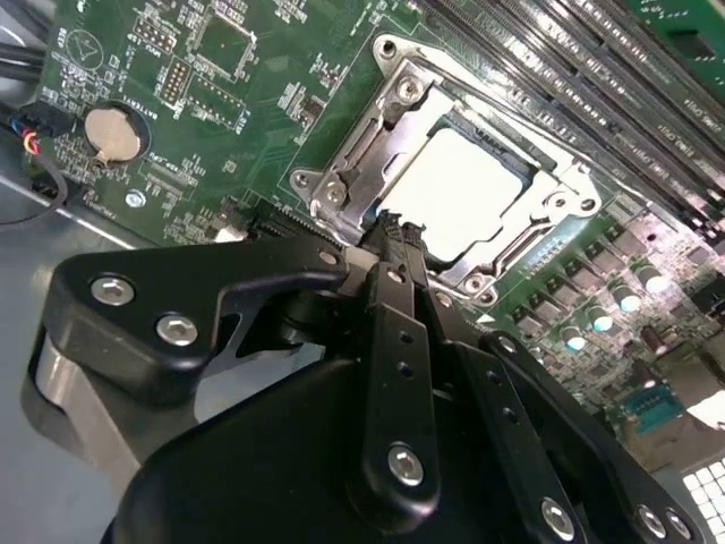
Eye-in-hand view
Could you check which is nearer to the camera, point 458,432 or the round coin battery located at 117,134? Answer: point 458,432
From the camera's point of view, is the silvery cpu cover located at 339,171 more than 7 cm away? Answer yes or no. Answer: yes
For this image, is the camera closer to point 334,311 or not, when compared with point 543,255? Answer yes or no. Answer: yes
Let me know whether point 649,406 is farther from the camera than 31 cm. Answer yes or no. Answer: no
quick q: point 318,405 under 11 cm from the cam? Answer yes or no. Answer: yes
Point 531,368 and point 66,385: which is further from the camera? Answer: point 531,368
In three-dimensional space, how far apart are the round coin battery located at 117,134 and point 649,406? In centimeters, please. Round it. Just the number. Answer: 27
